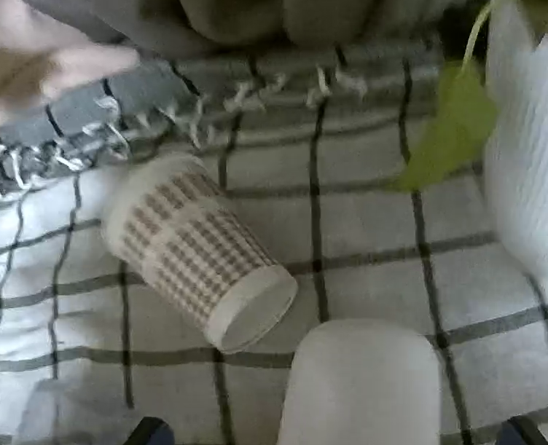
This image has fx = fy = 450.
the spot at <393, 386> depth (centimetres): 15.4
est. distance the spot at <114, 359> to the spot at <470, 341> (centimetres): 19.8
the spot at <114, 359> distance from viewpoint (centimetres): 24.2
